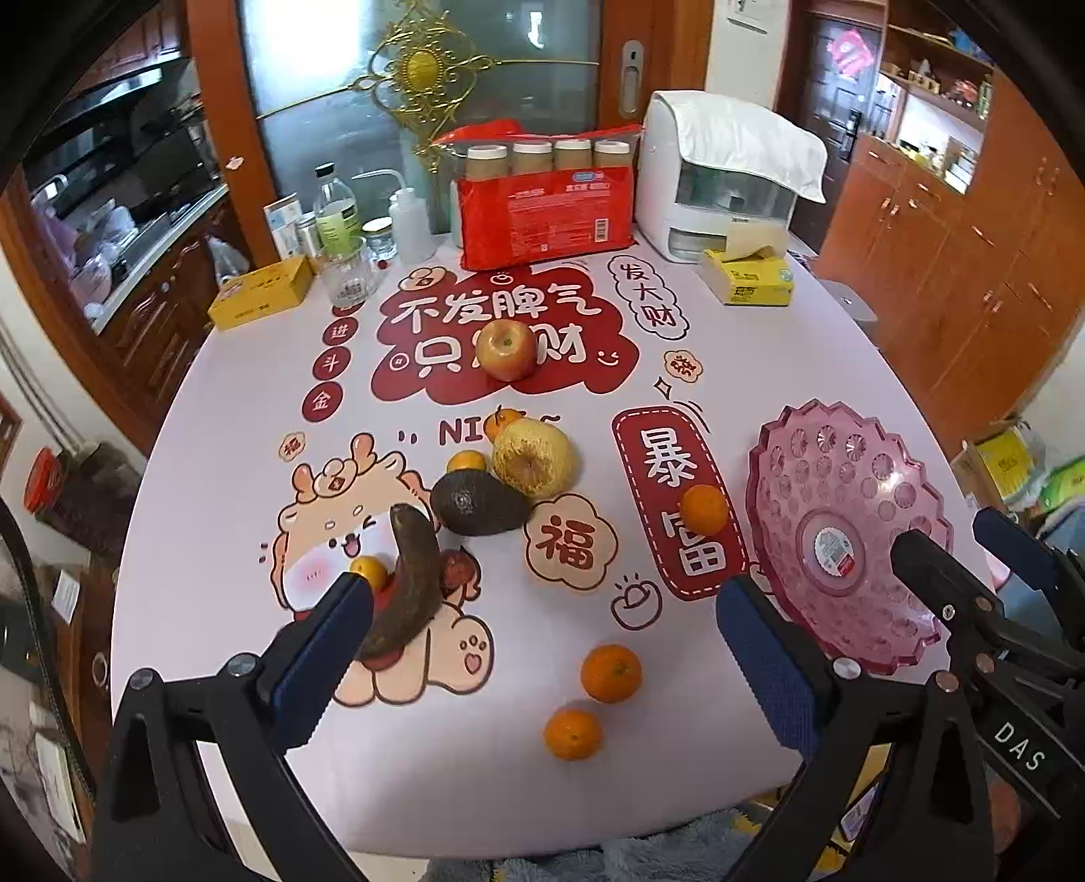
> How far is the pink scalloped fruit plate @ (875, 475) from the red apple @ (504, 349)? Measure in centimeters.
43 cm.
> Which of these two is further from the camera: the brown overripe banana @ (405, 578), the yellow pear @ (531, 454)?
The yellow pear.
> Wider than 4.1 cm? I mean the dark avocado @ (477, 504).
Yes.
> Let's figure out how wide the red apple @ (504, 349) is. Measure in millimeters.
66 mm.
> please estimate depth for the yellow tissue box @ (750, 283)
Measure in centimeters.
52 cm.
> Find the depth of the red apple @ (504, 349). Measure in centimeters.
42 cm.
